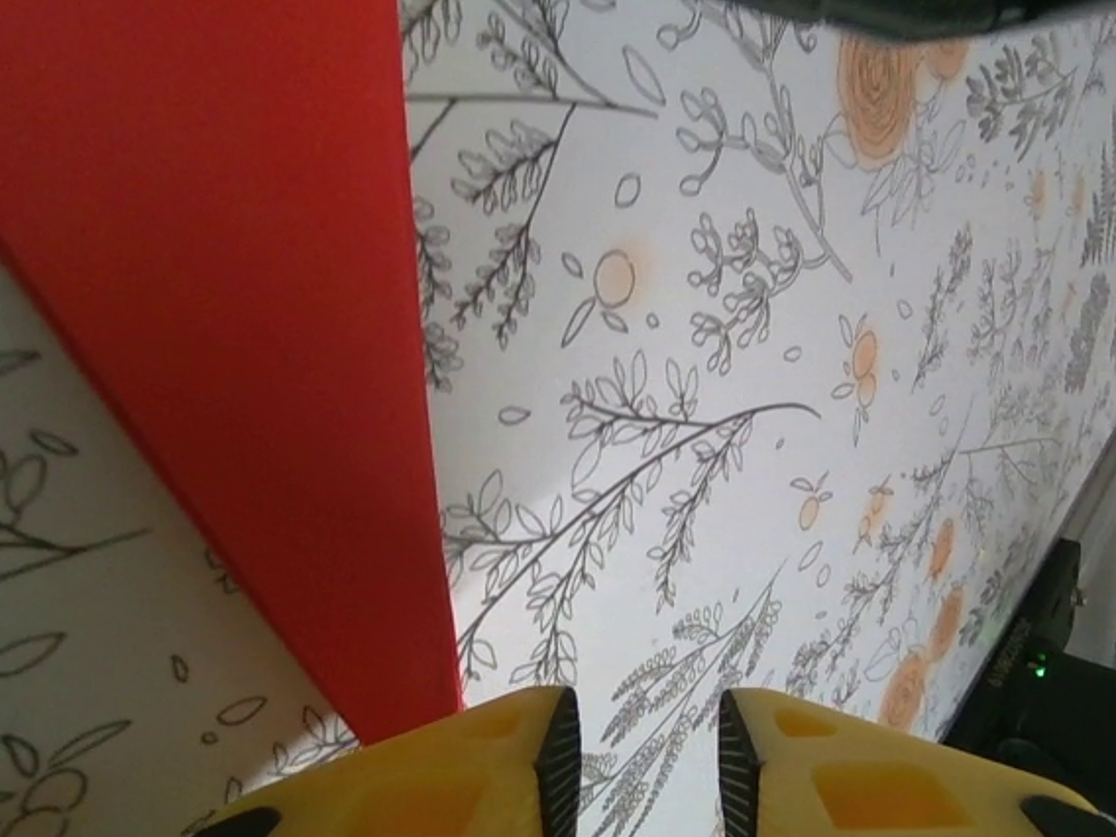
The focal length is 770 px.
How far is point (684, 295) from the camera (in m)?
0.135
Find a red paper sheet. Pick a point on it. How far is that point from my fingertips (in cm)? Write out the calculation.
Where the fingertips would meet: pixel (650, 721), depth ≈ 9.4 cm
Red paper sheet: pixel (207, 228), depth ≈ 7.5 cm
Forward = object depth - fingertip depth = 7.5 - 9.4 = -1.9 cm
Right of the fingertips ≈ -4.4 cm
Down from the fingertips ≈ -5.5 cm
Total distance = √(forward² + right² + down²) = √((-1.9)² + (-4.4)² + (-5.5)²) = 7.3 cm
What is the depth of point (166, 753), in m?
0.083
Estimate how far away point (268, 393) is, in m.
0.082
